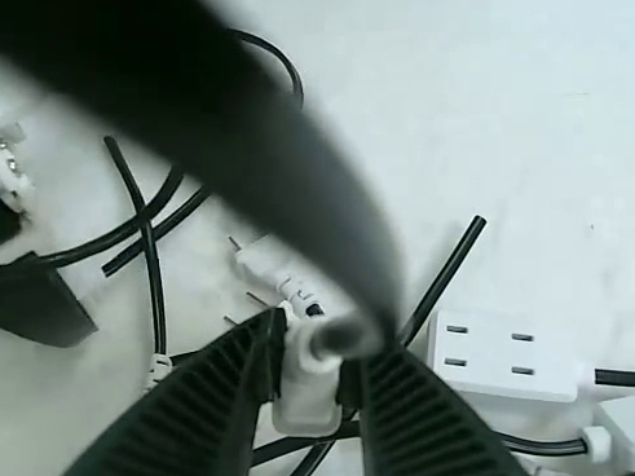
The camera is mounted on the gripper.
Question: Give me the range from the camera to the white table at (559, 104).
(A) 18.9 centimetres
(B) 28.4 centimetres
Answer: (B) 28.4 centimetres

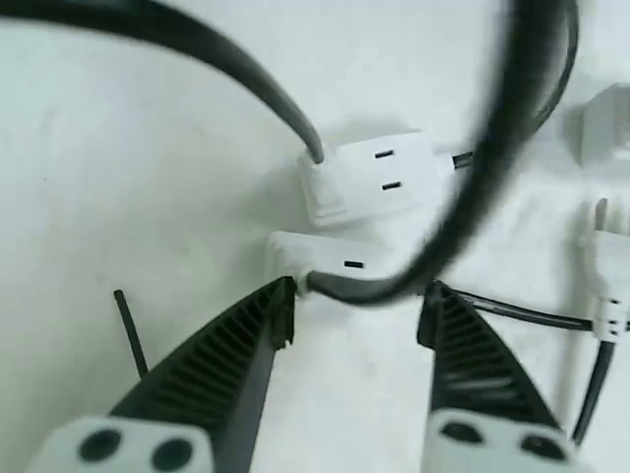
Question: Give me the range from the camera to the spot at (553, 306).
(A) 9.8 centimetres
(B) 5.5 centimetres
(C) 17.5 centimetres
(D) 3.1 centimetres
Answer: (C) 17.5 centimetres

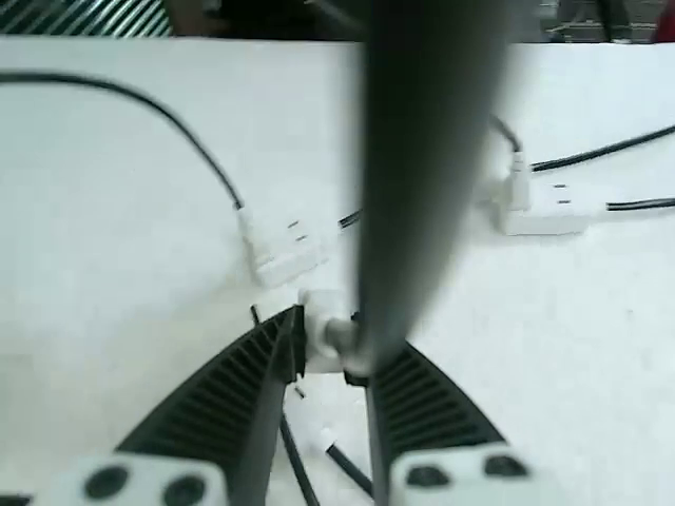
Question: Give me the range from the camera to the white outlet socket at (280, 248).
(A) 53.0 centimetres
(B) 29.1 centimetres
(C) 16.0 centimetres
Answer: (B) 29.1 centimetres

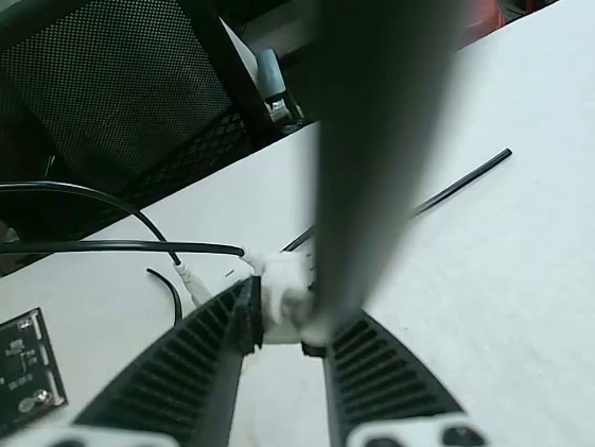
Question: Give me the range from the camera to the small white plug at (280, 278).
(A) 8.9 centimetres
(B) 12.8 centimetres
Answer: (B) 12.8 centimetres

